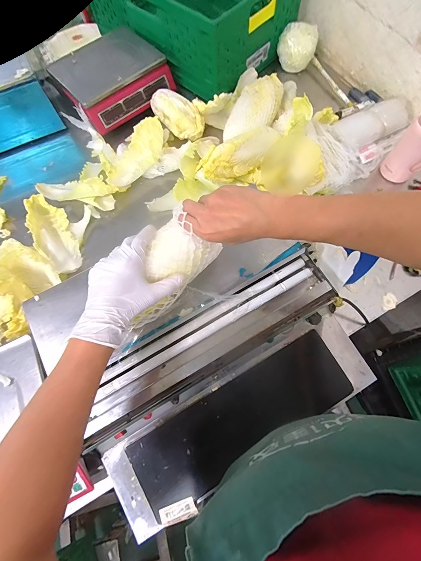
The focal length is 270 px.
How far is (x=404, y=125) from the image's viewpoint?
72.1 cm

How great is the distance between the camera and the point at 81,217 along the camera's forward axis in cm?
73.7

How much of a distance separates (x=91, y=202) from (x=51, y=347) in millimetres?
421

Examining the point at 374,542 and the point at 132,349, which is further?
the point at 132,349

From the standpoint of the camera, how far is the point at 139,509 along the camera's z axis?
1.404ft

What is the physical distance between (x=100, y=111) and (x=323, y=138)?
0.622 m

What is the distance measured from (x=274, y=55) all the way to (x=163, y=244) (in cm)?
87.0

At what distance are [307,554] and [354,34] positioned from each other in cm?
111.6

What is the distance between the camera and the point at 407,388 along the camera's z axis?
73.3 centimetres

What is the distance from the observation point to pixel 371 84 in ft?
2.604

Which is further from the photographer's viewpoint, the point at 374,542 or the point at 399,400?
the point at 399,400

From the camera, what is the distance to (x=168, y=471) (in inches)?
16.85

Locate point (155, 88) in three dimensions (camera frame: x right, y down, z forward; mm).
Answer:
(-166, -587, 820)

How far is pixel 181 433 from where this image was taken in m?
0.443

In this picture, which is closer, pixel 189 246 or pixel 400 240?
pixel 400 240

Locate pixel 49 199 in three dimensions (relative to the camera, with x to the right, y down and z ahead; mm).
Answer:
(-444, -224, 741)

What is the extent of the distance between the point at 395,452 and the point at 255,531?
4.91 inches

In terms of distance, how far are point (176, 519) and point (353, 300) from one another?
0.540 m

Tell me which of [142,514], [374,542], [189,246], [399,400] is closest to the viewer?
[374,542]

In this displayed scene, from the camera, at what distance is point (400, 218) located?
26.6cm

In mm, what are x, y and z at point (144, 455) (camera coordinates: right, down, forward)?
(-106, 281, 432)

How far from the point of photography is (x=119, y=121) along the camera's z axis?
816 mm

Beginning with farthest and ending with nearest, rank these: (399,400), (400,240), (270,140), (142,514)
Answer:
(399,400) → (270,140) → (142,514) → (400,240)
